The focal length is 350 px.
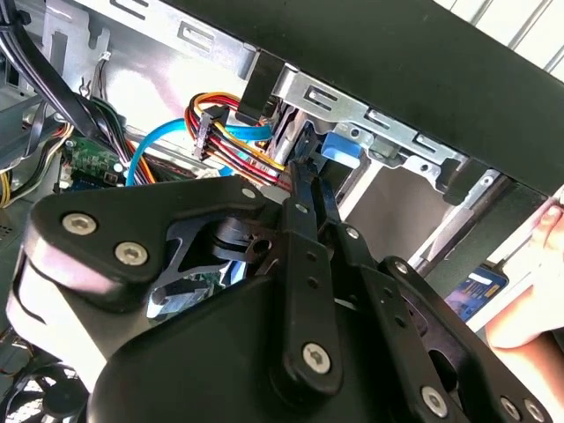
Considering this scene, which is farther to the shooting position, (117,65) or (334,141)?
(117,65)

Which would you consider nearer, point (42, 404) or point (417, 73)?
point (417, 73)

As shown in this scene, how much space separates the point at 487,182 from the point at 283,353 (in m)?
0.123

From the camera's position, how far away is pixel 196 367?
0.199 feet

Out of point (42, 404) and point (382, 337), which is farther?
point (42, 404)

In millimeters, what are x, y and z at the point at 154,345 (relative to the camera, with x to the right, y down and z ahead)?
(-22, 24, 61)

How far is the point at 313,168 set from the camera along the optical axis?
156 mm

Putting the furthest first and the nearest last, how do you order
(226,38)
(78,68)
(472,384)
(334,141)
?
(78,68) → (334,141) → (226,38) → (472,384)

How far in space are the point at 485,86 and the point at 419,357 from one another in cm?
9.4

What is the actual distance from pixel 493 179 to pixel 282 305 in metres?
0.115

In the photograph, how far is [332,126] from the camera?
5.61 inches

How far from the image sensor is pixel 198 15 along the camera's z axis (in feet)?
0.351

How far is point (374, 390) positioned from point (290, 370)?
0.023 m

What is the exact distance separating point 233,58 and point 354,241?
75mm

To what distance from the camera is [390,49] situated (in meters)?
0.112

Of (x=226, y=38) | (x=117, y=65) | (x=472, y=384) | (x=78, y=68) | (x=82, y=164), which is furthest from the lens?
(x=82, y=164)

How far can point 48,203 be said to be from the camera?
0.232 ft

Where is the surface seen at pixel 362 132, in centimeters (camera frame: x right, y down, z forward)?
(3.3, -3.1, 14.1)

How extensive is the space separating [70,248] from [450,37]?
12.0 centimetres

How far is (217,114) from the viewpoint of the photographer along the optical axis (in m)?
0.150

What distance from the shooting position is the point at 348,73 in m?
0.116

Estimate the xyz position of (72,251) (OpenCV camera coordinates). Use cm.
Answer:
(-3.9, 0.8, 6.5)

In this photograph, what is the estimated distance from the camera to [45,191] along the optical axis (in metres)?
0.331
